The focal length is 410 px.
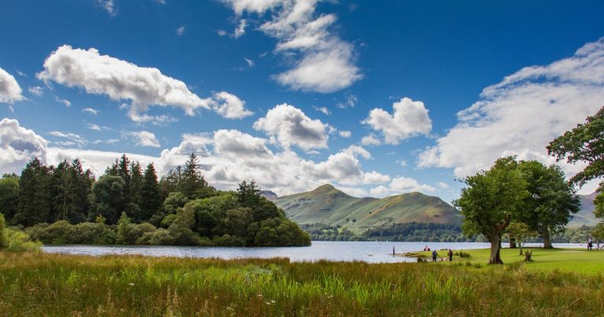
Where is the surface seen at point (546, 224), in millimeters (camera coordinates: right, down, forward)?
(39171, 10563, 65438)

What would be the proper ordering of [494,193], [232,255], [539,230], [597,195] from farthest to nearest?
[539,230], [232,255], [597,195], [494,193]

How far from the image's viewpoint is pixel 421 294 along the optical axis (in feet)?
29.3

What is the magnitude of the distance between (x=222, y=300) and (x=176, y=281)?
121 inches

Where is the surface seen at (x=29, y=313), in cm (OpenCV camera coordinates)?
(-465, 265, 699)

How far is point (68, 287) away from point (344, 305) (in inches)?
258

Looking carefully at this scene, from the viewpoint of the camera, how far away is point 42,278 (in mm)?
10852

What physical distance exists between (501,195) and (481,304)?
111 ft

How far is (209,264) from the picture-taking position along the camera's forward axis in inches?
829

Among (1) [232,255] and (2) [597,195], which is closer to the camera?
(2) [597,195]

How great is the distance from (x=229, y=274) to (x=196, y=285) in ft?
9.96

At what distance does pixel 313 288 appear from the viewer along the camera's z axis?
915cm

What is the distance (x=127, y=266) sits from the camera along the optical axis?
1641 centimetres

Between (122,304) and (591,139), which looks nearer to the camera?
(122,304)

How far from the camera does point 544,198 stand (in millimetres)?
64688

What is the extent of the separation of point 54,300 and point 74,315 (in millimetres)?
2989

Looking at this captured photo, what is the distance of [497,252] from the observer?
122ft

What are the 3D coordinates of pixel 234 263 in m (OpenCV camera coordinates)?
(-3.75, 5.83, 22.81)

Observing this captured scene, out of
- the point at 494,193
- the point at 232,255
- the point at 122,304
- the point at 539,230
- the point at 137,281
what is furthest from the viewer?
the point at 539,230

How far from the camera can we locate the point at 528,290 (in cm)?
1018

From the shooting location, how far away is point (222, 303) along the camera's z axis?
303 inches

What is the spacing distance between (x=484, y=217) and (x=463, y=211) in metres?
1.93

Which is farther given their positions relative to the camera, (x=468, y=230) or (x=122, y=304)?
(x=468, y=230)
